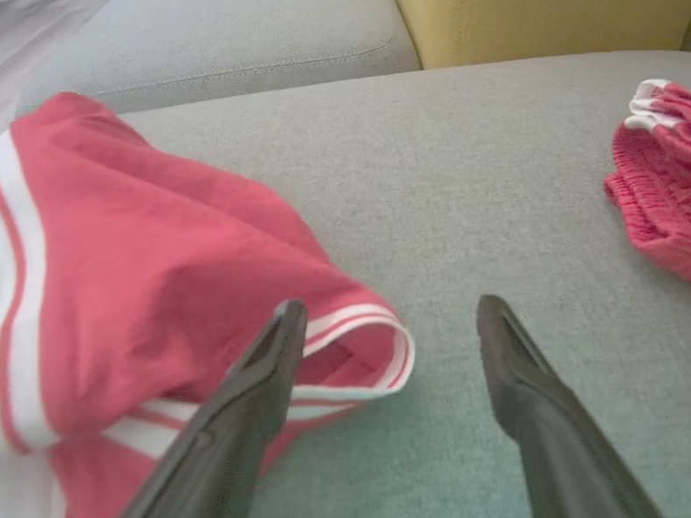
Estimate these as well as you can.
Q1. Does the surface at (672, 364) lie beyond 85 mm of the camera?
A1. Yes.

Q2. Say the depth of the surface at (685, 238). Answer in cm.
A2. Around 16.2 cm.

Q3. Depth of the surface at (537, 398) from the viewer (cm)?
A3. Around 7.7 cm.

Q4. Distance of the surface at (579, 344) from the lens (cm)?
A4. Around 17.2 cm.

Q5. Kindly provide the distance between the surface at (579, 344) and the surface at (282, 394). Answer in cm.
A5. Around 14.0 cm.

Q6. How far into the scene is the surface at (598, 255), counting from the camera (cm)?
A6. Around 20.1 cm.

